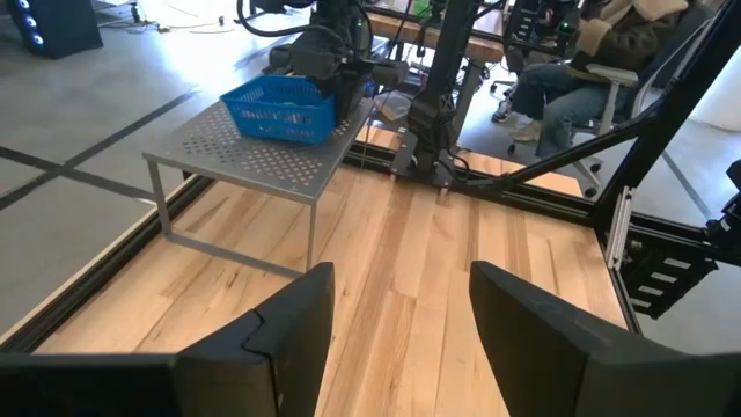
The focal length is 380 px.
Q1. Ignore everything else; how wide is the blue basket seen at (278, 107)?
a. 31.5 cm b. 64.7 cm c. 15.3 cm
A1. c

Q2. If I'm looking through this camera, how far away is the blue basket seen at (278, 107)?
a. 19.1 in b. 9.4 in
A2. a

